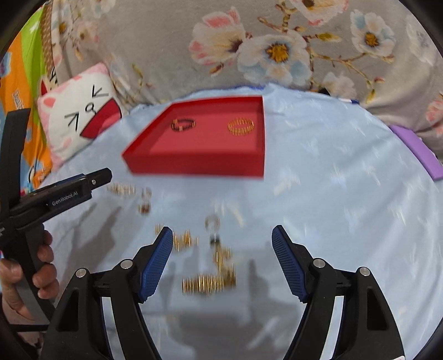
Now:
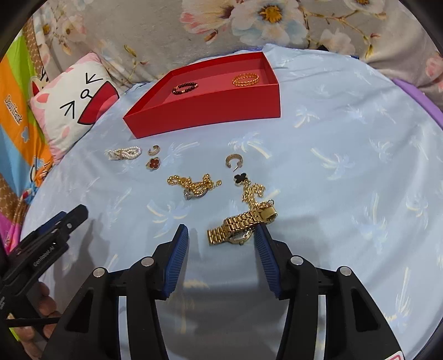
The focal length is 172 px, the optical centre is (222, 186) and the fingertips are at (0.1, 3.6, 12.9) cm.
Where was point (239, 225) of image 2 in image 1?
[206, 283]
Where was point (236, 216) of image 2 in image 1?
[205, 275]
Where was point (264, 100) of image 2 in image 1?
[249, 163]
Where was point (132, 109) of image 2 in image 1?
[130, 146]
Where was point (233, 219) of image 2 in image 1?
[203, 277]
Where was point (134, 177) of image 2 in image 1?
[126, 218]
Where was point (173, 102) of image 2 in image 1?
[167, 153]
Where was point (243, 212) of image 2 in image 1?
[212, 272]
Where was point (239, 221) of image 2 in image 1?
[206, 280]
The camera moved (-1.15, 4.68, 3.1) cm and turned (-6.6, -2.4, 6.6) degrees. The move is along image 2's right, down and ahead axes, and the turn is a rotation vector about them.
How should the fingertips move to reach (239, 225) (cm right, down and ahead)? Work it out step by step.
Same point in image 1: (206, 283)
Lens distortion: too large to triangulate
Depth by eye: about 12.2 cm
Right of the camera = (x - centre x) * depth / focal length = (239 - 222) * 12.2 / 172 = 1.2 cm
Down from the camera = (y - centre y) * depth / focal length = (225 - 186) * 12.2 / 172 = 2.8 cm
From the fingertips = (right, down, depth) - fingertips = (1.2, 2.8, 12.2) - (0.1, 3.6, 12.9) = (1.1, -0.8, -0.7) cm
Between the fingers? yes
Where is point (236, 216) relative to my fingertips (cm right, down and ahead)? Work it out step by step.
Same point in image 1: (205, 275)
Lens distortion: too large to triangulate
Depth by eye: about 12.8 cm
Right of the camera = (x - centre x) * depth / focal length = (236 - 222) * 12.8 / 172 = 1.0 cm
Down from the camera = (y - centre y) * depth / focal length = (216 - 186) * 12.8 / 172 = 2.2 cm
From the fingertips = (right, down, depth) - fingertips = (1.0, 2.2, 12.8) - (0.1, 3.6, 12.9) = (0.9, -1.4, -0.1) cm
Between the fingers? maybe
